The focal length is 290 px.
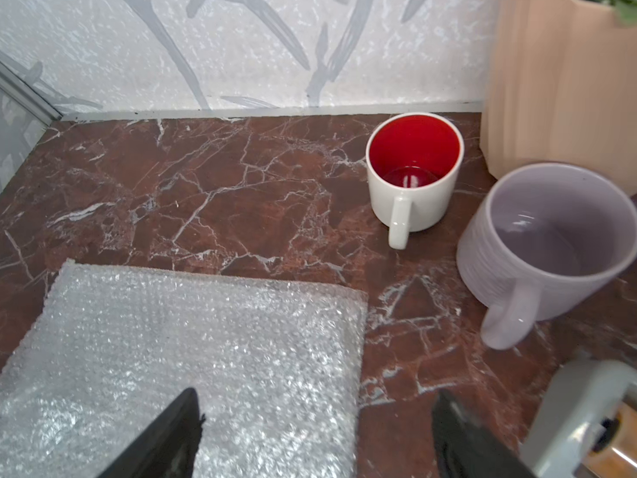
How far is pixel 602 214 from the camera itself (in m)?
0.221

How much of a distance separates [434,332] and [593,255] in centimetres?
14.2

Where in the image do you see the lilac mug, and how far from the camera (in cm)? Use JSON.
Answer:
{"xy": [550, 247], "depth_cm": 28.2}

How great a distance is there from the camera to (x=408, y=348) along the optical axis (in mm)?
275

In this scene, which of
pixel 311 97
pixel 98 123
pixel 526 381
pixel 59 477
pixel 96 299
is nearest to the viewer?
pixel 526 381

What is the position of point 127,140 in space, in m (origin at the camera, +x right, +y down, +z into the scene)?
(-0.335, -0.160, 0.501)

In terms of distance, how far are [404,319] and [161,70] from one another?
1.668 ft

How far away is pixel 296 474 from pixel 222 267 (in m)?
0.209

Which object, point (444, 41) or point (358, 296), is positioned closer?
point (358, 296)

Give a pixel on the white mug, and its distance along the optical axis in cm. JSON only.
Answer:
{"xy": [413, 175], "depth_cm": 33.4}

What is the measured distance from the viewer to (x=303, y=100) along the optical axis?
457 millimetres

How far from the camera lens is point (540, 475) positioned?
19.9 cm

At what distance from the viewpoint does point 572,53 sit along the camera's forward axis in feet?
0.565

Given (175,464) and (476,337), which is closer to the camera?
(175,464)

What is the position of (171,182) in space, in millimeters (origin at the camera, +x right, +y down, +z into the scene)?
(-223, -80, 434)

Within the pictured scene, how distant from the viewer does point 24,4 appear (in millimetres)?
416

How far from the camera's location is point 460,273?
0.937ft

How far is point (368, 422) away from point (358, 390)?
0.082 feet

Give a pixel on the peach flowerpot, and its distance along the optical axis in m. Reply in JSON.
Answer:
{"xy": [582, 98], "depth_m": 0.186}

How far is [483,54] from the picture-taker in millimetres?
346
